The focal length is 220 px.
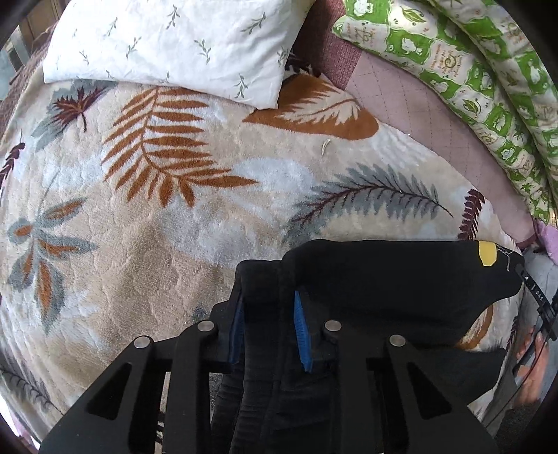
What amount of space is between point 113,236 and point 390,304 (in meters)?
0.23

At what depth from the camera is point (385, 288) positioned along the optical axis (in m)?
0.15

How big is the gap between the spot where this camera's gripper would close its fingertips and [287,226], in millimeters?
59

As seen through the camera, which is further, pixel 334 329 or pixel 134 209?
pixel 134 209

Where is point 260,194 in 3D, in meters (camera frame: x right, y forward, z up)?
(-0.007, 0.177, 0.028)

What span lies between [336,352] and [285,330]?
0.07 meters

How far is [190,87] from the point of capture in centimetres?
16.7

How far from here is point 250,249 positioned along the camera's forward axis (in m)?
0.16

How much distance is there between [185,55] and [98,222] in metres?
0.17

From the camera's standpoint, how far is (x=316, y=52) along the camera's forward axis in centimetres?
20.3

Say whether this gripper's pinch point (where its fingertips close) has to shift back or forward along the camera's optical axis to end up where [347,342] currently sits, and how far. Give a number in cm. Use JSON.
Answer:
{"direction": "back", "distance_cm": 6.7}

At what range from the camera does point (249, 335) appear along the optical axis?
12.1 cm

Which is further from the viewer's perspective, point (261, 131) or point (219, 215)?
point (261, 131)

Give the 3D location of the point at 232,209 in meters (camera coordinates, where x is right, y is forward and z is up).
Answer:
(-0.028, 0.169, 0.016)

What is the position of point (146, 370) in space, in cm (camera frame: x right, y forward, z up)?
(-4.0, 5.0, -4.6)

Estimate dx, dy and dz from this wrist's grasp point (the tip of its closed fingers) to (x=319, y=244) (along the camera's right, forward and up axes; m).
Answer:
(0.037, 0.021, 0.024)

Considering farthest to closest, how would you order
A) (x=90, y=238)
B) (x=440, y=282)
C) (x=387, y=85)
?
(x=387, y=85), (x=440, y=282), (x=90, y=238)

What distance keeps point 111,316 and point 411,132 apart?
0.41m

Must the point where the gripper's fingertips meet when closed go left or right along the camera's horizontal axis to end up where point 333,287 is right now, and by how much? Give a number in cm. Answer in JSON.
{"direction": "right", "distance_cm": 4.6}

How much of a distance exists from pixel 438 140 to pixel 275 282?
32.1 cm

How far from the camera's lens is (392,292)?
6.01 inches

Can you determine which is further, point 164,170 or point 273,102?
point 273,102

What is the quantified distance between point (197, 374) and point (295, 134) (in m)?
0.21

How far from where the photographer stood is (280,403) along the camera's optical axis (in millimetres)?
113

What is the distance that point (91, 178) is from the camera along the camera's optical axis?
5.88 inches

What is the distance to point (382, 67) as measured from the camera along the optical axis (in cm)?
18.2

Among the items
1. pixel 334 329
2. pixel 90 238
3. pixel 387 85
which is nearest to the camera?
pixel 334 329
